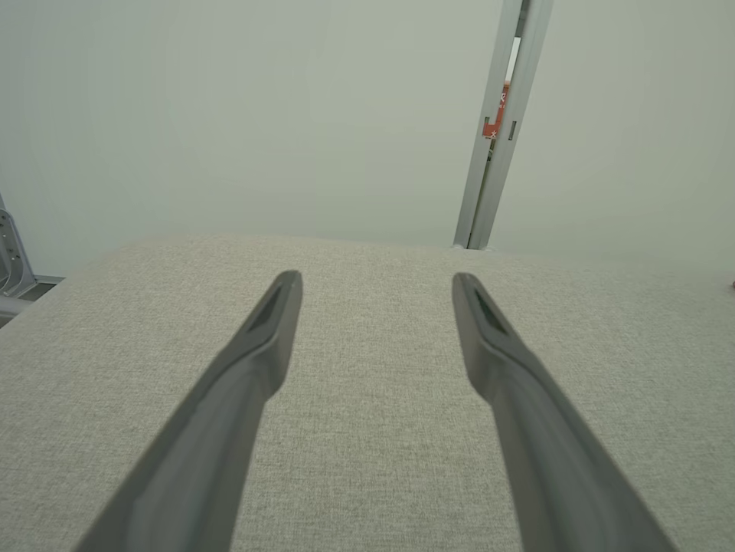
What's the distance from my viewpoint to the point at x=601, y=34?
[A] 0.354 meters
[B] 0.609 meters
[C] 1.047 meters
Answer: B
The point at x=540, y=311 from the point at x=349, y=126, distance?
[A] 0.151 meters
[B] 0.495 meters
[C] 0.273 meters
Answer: B
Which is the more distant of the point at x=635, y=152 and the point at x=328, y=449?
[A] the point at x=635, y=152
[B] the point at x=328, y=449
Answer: A
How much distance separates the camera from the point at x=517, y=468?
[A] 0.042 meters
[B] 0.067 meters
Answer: B
